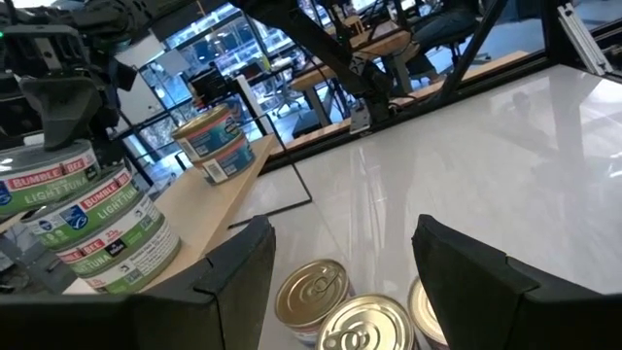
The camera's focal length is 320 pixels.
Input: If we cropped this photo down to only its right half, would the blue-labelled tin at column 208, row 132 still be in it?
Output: no
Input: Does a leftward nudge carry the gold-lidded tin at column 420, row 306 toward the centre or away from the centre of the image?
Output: toward the centre
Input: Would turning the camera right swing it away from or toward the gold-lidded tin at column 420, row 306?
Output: toward
